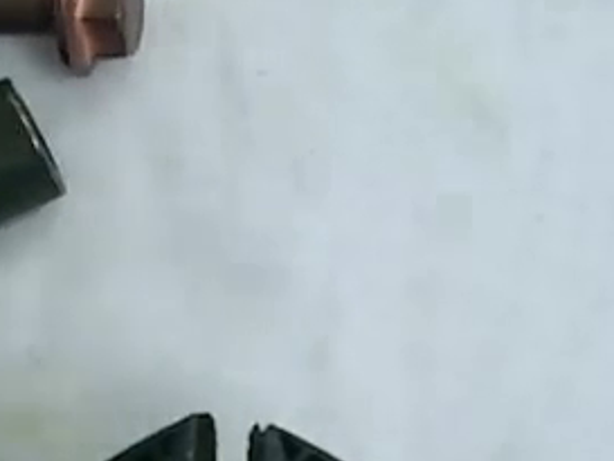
Give the depth of point (311,115) relative to the camera. Use cm. No need to be exact. -> 16 centimetres.
Tell me how far into the scene point (547,55) sits, measured from the camera. Use cm. No need to be exact. -> 16 centimetres.
Tell me the distance between the camera and point (34,64). Use cm. No need to be exact. -> 16 centimetres.
Now find how far point (127,115) is from point (30,345). Use cm. No need to be exact. -> 4 centimetres.
